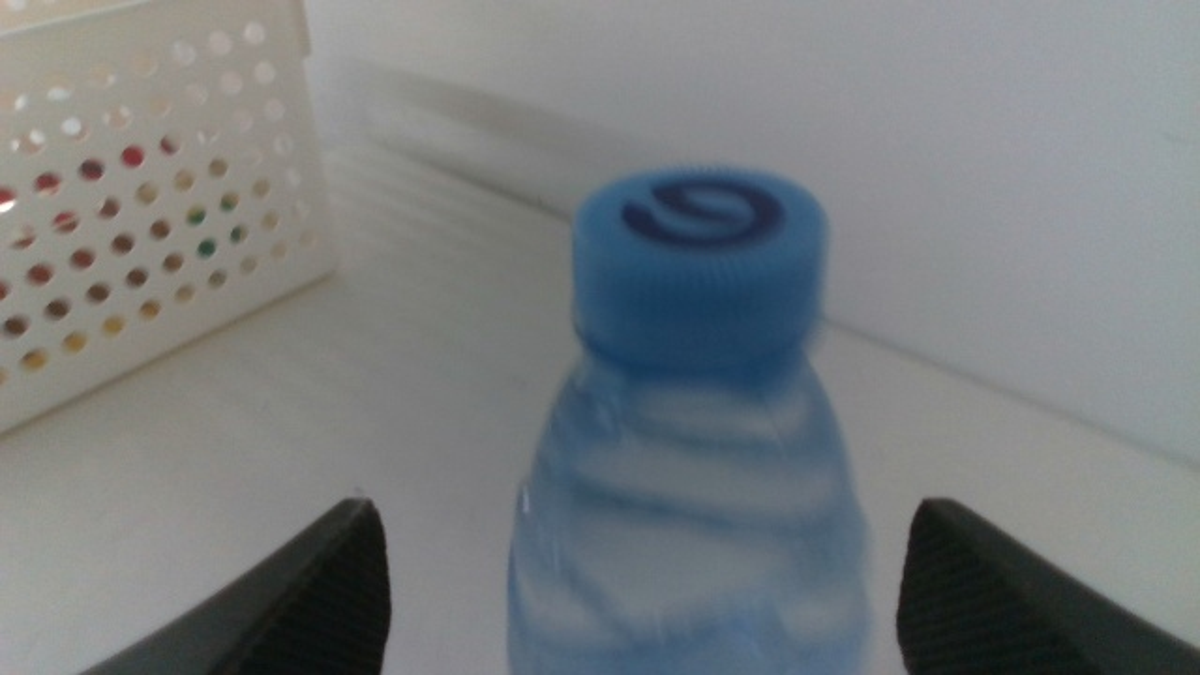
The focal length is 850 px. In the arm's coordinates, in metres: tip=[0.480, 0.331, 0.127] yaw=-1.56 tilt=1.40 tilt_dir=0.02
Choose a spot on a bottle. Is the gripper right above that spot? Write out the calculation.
Bottle: at (685, 563)
Where the gripper would land: below the picture
Error right in the picture ≈ 0.015 m
Error up in the picture ≈ 0.109 m
Picture right, in the arm's axes = (cos(yaw), sin(yaw)) = (cos(-1.56), sin(-1.56)) = (0.011, -1.000)
Picture up, in the arm's axes = (-sin(yaw), cos(yaw)) = (1.000, 0.011)
Move = error right × picture right + error up × picture up = 0.015 × (0.011, -1.000) + 0.109 × (1.000, 0.011) = (0.109, -0.014) m
New position = tip + move = (0.480, 0.331) + (0.109, -0.014) = (0.589, 0.317) m
Distance to move = √(0.109² + (-0.014)²) = 0.110 m
Lined up (within 0.02 m)? 0.110 ≥ 0.02, so no
